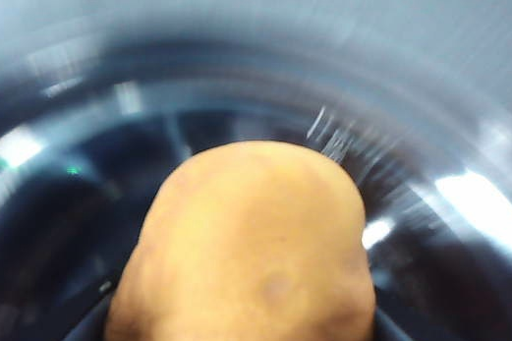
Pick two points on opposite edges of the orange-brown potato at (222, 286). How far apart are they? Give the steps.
Physical size ≈ 6.1 cm
Endpoints: (118, 286), (372, 286)
Apparent size = 372 - 118 = 254 px
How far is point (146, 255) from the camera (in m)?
0.10
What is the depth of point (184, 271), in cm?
9.4
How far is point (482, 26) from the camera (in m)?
0.30
